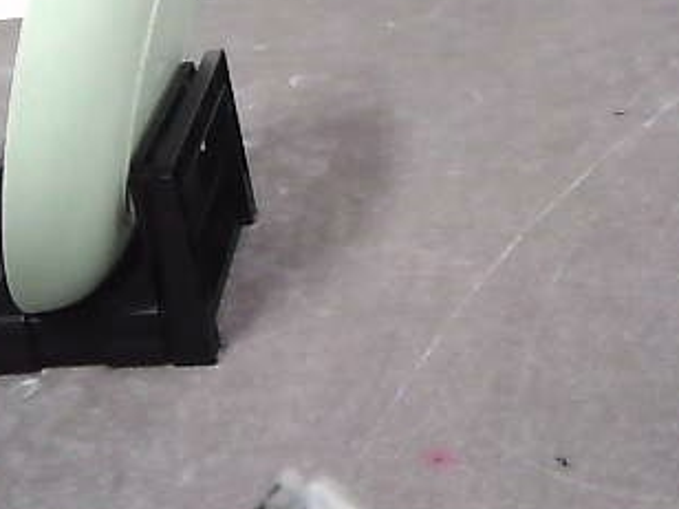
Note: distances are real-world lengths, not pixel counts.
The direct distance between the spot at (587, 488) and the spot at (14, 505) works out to 17.6 cm.
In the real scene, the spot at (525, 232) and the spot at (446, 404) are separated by 11.1 cm, point to point.
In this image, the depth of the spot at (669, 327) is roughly 34.5 cm.
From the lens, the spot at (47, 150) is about 28.0 cm away.
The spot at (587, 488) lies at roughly 28.6 cm from the camera.
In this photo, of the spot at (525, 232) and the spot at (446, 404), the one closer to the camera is the spot at (446, 404).
